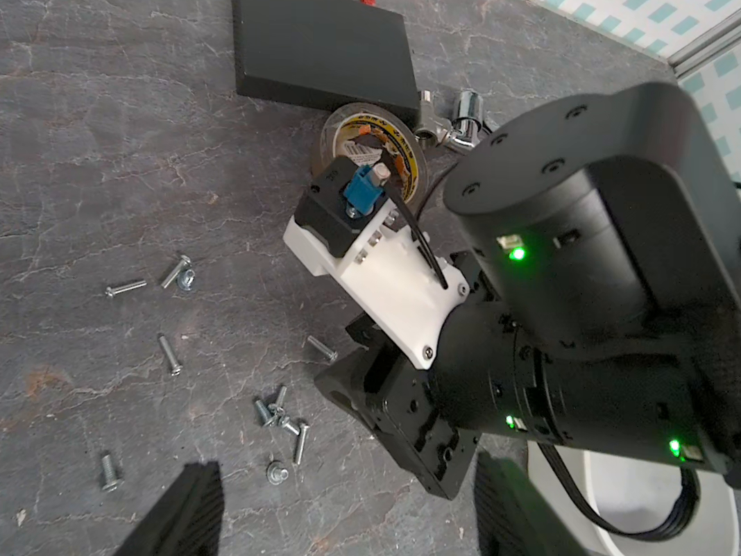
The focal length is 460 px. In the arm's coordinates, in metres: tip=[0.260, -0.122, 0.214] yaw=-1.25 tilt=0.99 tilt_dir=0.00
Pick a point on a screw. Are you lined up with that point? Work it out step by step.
Screw: at (107, 461)
Going straight down, the gripper lands at: (184, 476)
Error right in the image ≈ -0.041 m
Error up in the image ≈ 0.006 m
Image right, in the arm's axes = (cos(yaw), sin(yaw)) = (cos(-1.25), sin(-1.25)) = (0.315, -0.949)
Image up, in the arm's axes = (-sin(yaw), cos(yaw)) = (0.949, 0.315)
Move = error right * image right + error up * image up = -0.041 * (0.315, -0.949) + 0.006 * (0.949, 0.315) = (-0.007, 0.041) m
Goal = tip + move = (0.260, -0.122) + (-0.007, 0.041) = (0.253, -0.081) m
Distance to move = sqrt((-0.007)^2 + 0.041^2) = 0.042 m
Lined up (within 0.02 m)? 0.042 >= 0.02, so no
